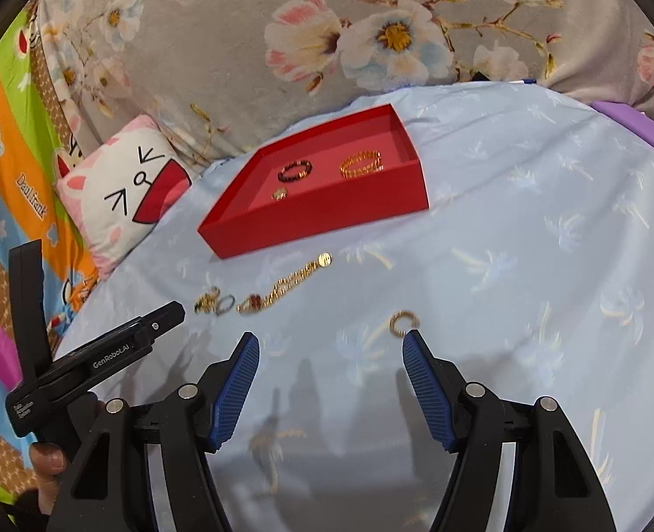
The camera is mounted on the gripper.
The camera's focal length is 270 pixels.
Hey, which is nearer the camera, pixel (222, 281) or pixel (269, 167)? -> Pixel (222, 281).
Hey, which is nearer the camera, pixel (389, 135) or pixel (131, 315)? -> Pixel (131, 315).
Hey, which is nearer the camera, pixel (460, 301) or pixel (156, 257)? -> Pixel (460, 301).
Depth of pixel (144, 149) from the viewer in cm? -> About 53.1cm.
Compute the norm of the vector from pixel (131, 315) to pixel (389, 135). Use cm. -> About 47.1cm.
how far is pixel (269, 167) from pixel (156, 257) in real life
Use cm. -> About 26.2cm.
